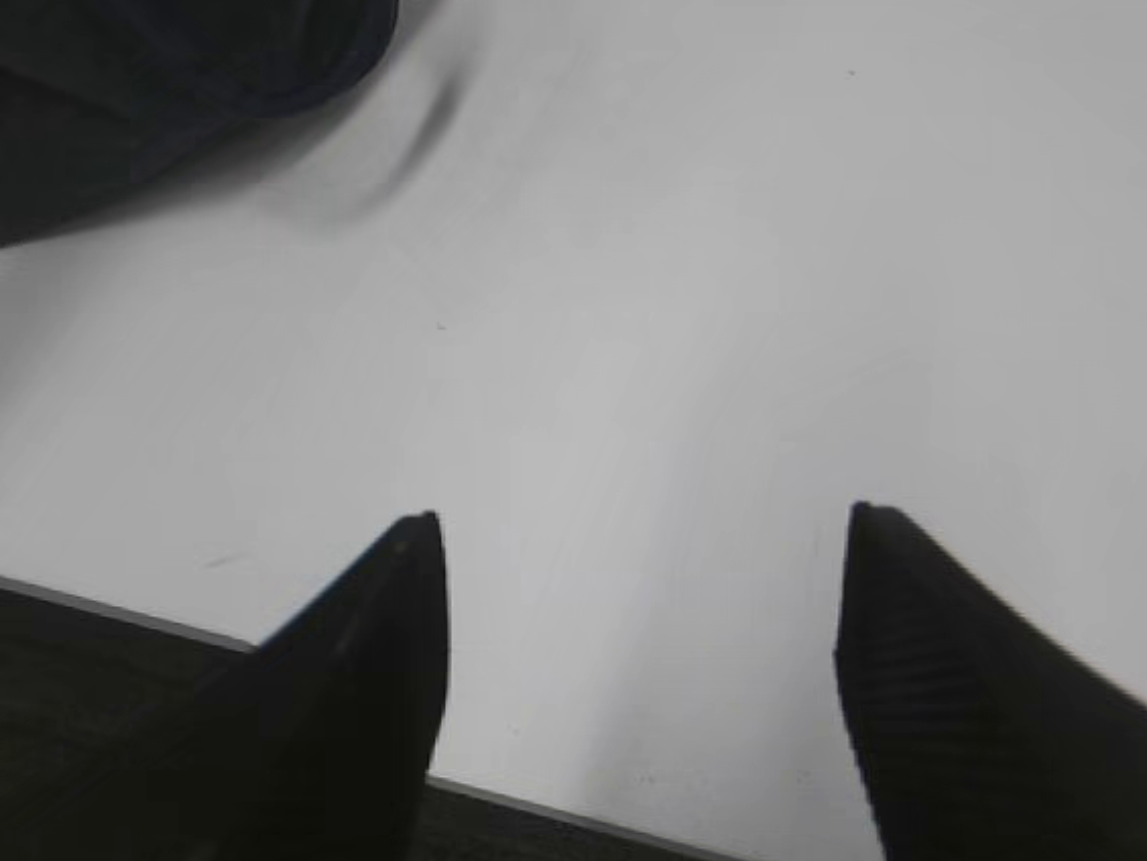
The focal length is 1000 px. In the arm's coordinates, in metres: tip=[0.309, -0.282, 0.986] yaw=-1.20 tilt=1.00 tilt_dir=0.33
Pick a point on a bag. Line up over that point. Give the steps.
Bag: at (151, 35)
Spot straight below the gripper: (588, 845)
Offset right in the image ≈ -0.166 m
Offset up in the image ≈ 0.262 m
Image right, in the arm's axes = (cos(yaw), sin(yaw)) = (cos(-1.20), sin(-1.20)) = (0.362, -0.932)
Image up, in the arm's axes = (-sin(yaw), cos(yaw)) = (0.932, 0.362)
Move = offset right * image right + offset up * image up = -0.166 * (0.362, -0.932) + 0.262 * (0.932, 0.362) = (0.184, 0.250) m
Target = tip + move = (0.309, -0.282) + (0.184, 0.250) = (0.493, -0.032) m
Distance to move = sqrt(0.184^2 + 0.250^2) = 0.310 m
Lined up before moving (within 0.02 m)? 0.310 >= 0.02, so no
